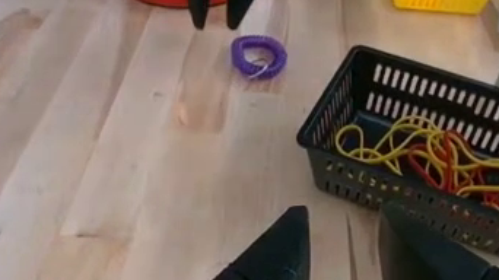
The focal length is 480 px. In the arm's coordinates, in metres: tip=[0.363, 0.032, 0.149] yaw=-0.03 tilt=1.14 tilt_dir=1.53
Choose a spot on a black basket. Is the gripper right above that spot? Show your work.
Black basket: pixel (435, 169)
Spot straight below the gripper: below the picture
Error right in the picture ≈ 0.082 m
Error up in the picture ≈ 0.162 m
Picture right, in the arm's axes = (cos(yaw), sin(yaw)) = (cos(-0.03), sin(-0.03)) = (1.000, -0.030)
Picture up, in the arm's axes = (-sin(yaw), cos(yaw)) = (0.030, 1.000)
Move = error right · picture right + error up · picture up = 0.082 · (1.000, -0.030) + 0.162 · (0.030, 1.000) = (0.087, 0.160) m
Target = tip + move = (0.363, 0.032) + (0.087, 0.160) = (0.450, 0.192) m
Distance to move = √(0.087² + 0.160²) = 0.182 m
Lined up (within 0.02 m)? 0.182 ≥ 0.02, so no
